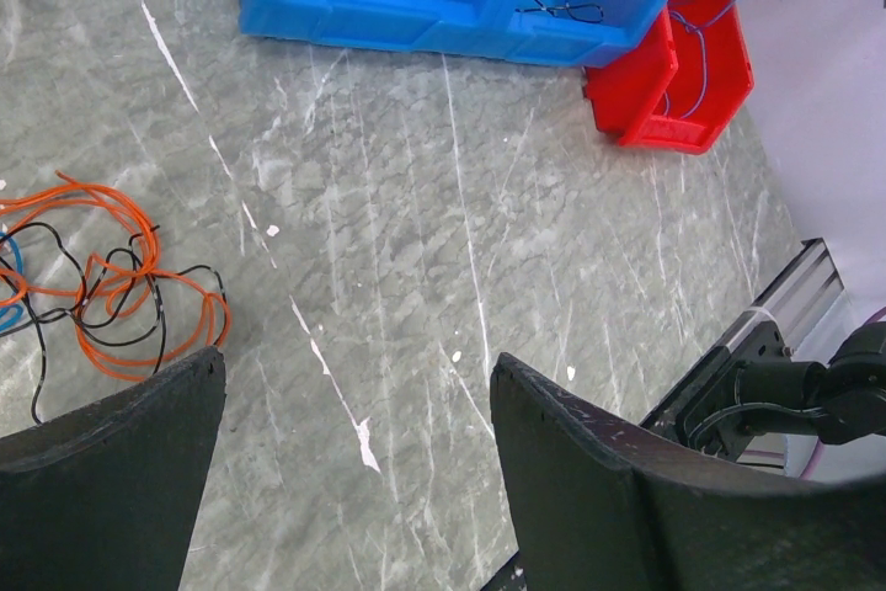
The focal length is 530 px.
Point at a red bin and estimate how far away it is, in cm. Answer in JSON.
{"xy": [642, 91], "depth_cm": 41.1}
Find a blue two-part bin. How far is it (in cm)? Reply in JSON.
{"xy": [465, 27], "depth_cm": 32.5}
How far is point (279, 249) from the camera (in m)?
0.300
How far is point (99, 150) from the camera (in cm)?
26.1
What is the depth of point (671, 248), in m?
0.485
